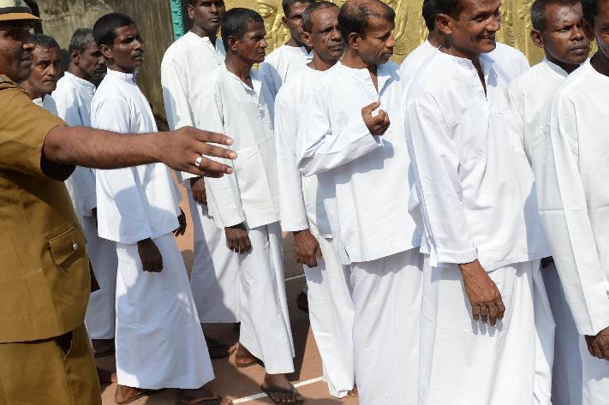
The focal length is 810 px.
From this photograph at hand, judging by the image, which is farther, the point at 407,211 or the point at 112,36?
the point at 112,36

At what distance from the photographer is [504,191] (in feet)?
10.7

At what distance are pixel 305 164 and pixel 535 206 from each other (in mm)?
1144

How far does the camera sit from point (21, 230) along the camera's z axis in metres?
2.61

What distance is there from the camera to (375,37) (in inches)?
151

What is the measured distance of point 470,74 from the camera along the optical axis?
3265mm

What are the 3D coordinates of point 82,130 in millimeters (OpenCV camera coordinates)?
(-632, -205, 2277)

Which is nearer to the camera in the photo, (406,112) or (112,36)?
(406,112)

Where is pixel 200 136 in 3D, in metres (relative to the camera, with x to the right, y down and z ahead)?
(-0.28, -0.18, 2.16)

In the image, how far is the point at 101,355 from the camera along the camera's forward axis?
5.52 metres

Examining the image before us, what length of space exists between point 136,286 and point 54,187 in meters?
1.80

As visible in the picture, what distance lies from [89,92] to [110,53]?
4.05 ft

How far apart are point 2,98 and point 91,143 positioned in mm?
406

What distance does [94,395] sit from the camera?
2864 mm

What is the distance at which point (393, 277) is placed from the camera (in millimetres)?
3962

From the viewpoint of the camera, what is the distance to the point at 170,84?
5.48 meters

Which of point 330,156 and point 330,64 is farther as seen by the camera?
point 330,64

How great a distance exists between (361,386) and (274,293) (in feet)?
2.96

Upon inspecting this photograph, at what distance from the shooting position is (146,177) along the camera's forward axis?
4391 mm

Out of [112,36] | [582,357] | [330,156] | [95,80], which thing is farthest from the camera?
[95,80]

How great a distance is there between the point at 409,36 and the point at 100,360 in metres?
5.73

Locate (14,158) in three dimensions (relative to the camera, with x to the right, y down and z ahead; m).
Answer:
(-0.87, -0.13, 2.40)

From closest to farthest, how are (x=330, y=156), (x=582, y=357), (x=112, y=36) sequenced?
(x=582, y=357) < (x=330, y=156) < (x=112, y=36)
